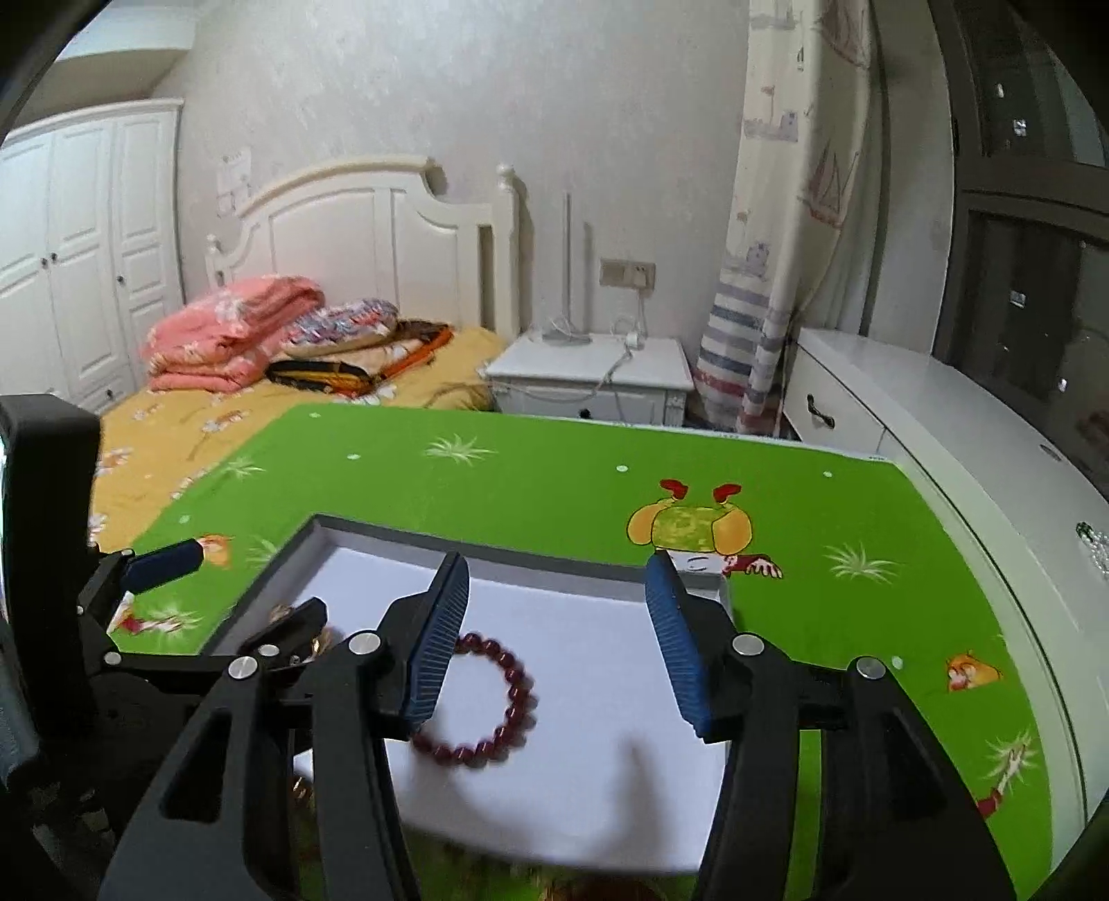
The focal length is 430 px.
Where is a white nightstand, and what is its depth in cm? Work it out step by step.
Location: (537, 380)
Edge pixels: (486, 372), (693, 383)
Apparent span = sqrt((693 - 486)^2 + (383 - 372)^2) = 207 px
True span ≈ 52.0 cm
Distance = focal length * true span / apparent span = 430 * 52.0 / 207 = 108.0 cm
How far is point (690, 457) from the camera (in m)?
0.413
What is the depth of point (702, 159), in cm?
100.6
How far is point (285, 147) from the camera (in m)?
1.136
